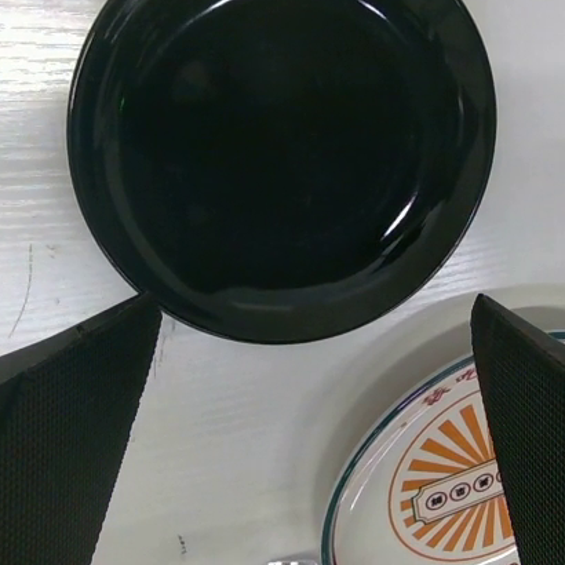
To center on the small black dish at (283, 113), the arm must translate left.
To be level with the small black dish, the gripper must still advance 71 mm.
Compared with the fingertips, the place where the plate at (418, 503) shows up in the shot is lower.
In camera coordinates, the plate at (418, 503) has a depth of 285 mm.
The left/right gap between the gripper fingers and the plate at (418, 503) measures 51 mm right.
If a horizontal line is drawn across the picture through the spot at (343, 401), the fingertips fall above it.
